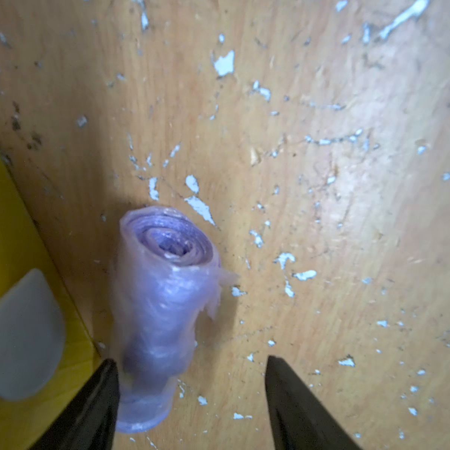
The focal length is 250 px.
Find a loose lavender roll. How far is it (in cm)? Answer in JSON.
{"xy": [162, 296], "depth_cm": 7.9}
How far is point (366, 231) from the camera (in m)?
0.095
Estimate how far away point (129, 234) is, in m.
0.082
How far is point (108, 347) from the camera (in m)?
0.140
